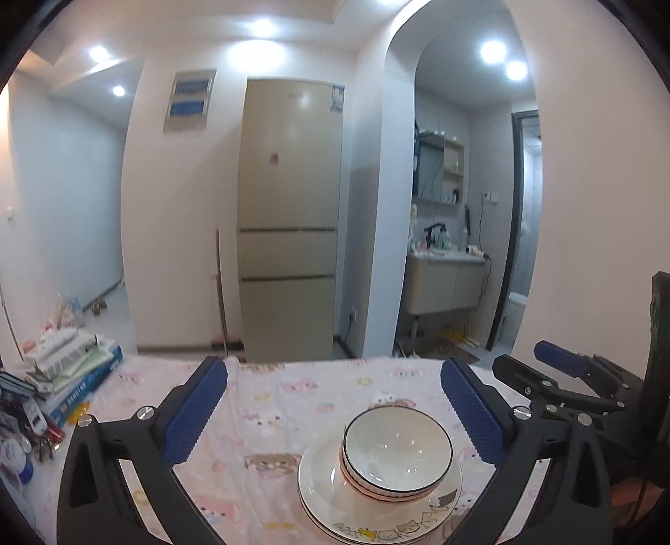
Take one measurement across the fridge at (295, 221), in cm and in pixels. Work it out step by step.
Real span ≈ 50.0 cm
Opposite edges: (237, 219), (337, 224)
Span in pixels = √((337 − 237)² + (224 − 219)²) = 100 px
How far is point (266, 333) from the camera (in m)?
1.341
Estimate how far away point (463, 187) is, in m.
2.048
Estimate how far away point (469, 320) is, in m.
2.183
